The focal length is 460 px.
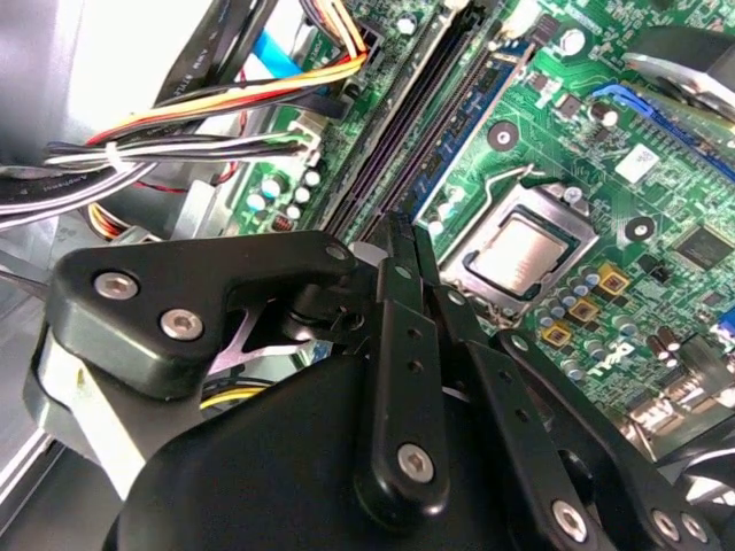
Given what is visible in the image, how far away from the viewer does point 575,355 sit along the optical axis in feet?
0.77

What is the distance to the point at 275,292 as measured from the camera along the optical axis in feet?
0.35

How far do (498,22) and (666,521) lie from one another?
0.15 meters

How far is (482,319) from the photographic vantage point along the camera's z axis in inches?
8.78

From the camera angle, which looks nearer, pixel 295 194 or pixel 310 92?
pixel 310 92

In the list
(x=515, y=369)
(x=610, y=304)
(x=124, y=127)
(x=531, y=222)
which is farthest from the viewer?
(x=610, y=304)

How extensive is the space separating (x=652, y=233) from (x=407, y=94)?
123 millimetres

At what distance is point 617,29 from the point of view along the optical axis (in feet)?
0.51

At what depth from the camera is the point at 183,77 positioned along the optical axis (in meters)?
0.13

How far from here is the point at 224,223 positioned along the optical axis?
8.56 inches

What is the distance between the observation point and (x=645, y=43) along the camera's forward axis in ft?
0.42

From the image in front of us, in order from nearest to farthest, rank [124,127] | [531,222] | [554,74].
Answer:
[124,127], [554,74], [531,222]

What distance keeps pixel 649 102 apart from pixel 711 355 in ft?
0.46

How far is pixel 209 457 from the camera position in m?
0.06

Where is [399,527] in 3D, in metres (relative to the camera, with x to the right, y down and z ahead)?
(0.005, 0.035, 0.062)

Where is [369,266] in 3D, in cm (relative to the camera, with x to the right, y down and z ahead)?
(0.1, -0.1, 13.5)

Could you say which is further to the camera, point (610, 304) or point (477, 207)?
point (610, 304)

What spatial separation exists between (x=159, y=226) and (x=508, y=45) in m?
0.18

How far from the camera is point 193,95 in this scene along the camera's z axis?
12.8cm

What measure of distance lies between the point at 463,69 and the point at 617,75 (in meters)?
0.06

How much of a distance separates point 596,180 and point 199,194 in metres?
0.17

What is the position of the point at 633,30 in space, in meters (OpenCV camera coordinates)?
(0.092, -0.083, 0.155)

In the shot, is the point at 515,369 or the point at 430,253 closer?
the point at 515,369
